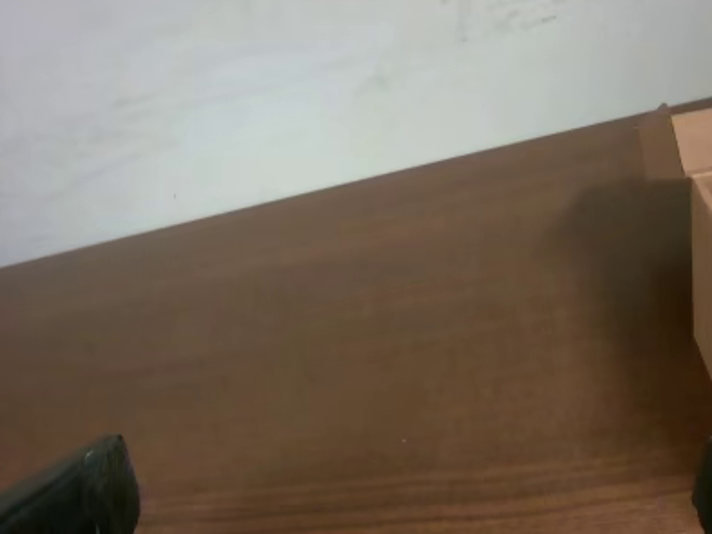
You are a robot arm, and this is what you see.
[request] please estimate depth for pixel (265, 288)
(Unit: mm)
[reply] 513 mm
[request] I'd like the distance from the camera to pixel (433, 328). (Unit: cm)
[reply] 39.4 cm
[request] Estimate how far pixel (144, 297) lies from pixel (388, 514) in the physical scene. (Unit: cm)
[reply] 36.4 cm
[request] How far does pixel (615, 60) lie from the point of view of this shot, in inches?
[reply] 21.1 in
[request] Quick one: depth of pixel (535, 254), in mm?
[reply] 422 mm
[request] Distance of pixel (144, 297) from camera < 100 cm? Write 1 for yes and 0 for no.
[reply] 1
